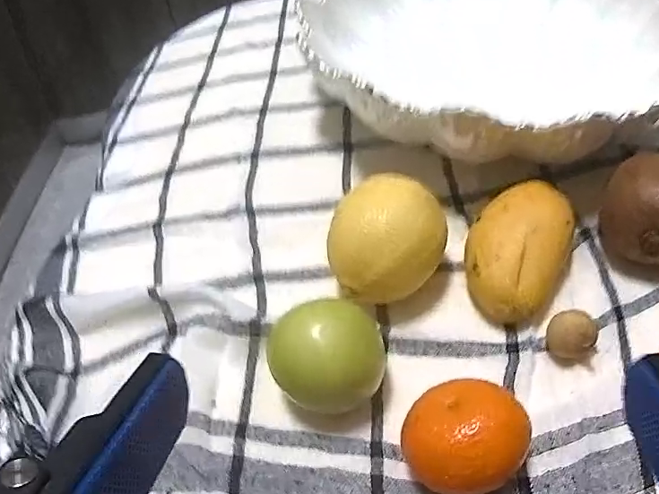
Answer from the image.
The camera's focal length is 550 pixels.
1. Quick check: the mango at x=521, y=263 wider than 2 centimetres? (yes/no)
Yes.
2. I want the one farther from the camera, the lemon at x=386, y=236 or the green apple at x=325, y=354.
The lemon.
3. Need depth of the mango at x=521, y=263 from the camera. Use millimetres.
~248 millimetres.
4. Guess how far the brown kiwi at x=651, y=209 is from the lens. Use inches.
~9.8 inches.
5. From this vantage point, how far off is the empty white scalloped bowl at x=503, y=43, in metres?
~0.436 metres.
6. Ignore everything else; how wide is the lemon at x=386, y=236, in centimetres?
~5.5 centimetres.
